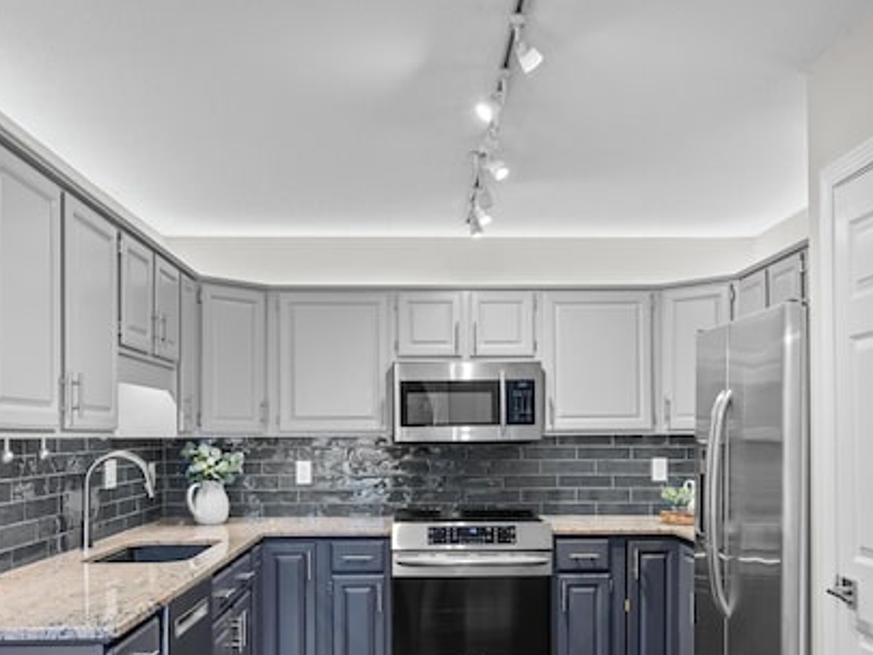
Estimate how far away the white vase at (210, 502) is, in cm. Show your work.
Edge pixels: (208, 479), (208, 525)
True size ≈ 24.7 cm
Size in pixels = 525 − 479 = 46 px
Focal length ≈ 820 px
Depth = focal length × true size / size in pixels = 820 × 24.7 / 46 = 440.3 cm
